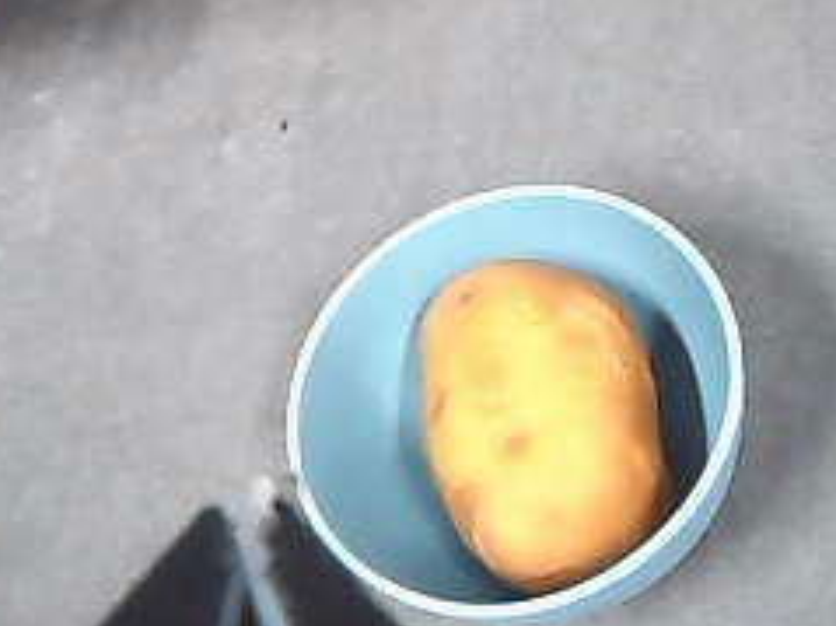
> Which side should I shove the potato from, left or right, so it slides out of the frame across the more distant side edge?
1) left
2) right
2
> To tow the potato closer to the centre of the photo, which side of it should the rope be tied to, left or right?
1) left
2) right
1
